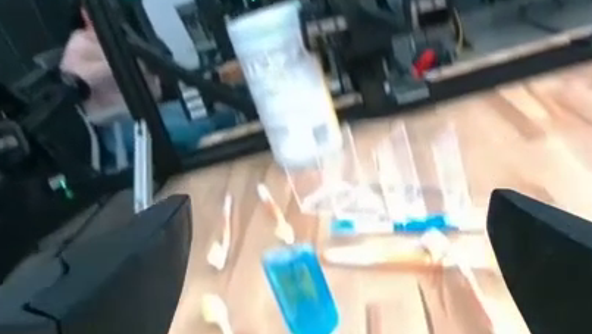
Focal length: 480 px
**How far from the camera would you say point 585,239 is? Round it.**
About 8 centimeters.

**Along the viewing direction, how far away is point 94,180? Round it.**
About 89 centimeters.

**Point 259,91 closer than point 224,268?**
No.

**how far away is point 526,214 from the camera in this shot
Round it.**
About 10 centimeters.

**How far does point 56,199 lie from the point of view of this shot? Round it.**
About 87 centimeters.

